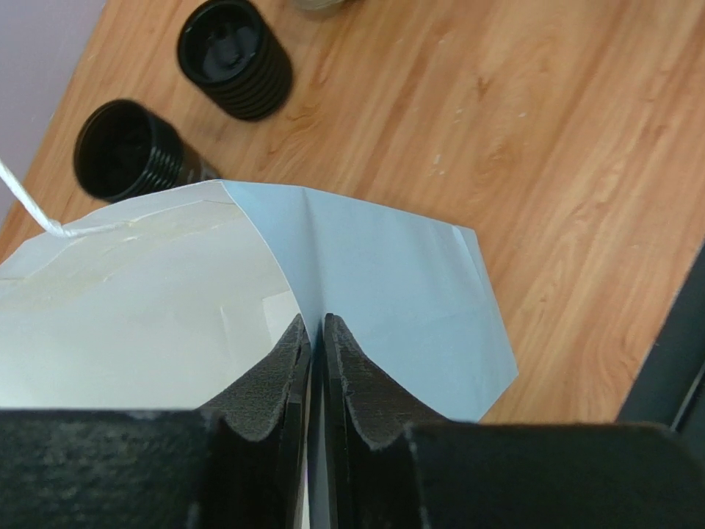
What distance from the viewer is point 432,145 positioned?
0.44 metres

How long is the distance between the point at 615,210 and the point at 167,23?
0.53 metres

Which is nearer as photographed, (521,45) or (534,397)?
(534,397)

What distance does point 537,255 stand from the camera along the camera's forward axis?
1.323 ft

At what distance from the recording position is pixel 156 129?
0.38 meters

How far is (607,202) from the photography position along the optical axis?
39.5 centimetres

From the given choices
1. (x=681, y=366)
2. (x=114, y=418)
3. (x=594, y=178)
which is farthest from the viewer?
(x=594, y=178)

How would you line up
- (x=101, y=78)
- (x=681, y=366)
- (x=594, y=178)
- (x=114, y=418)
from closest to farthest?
(x=114, y=418) → (x=681, y=366) → (x=594, y=178) → (x=101, y=78)

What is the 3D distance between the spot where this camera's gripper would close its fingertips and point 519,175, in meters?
0.32

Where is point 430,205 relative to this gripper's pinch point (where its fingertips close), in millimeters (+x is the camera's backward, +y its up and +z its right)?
(-286, 73, 80)

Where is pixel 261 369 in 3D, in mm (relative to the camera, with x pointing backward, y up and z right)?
(-96, -22, -19)

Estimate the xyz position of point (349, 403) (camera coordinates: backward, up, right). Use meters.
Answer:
(-0.080, -0.023, -0.001)

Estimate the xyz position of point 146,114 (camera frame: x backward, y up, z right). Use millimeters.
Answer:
(-382, 124, -170)

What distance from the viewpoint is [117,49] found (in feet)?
1.91

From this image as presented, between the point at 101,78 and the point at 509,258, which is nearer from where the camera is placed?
the point at 509,258

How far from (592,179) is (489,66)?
0.14 metres

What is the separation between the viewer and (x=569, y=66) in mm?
420

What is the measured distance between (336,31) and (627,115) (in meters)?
0.28

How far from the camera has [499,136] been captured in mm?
428

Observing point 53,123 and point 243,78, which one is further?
point 53,123

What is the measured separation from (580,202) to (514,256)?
67mm

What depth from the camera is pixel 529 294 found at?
0.40 metres

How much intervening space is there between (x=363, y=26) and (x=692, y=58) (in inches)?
11.16

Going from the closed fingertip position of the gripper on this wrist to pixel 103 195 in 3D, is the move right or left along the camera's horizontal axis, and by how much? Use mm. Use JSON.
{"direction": "left", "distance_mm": 203}

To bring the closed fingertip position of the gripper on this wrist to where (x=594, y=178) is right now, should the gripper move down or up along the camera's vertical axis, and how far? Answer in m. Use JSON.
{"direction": "up", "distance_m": 0.090}

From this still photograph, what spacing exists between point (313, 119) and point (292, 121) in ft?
0.08

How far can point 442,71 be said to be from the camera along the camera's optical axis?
0.45 meters
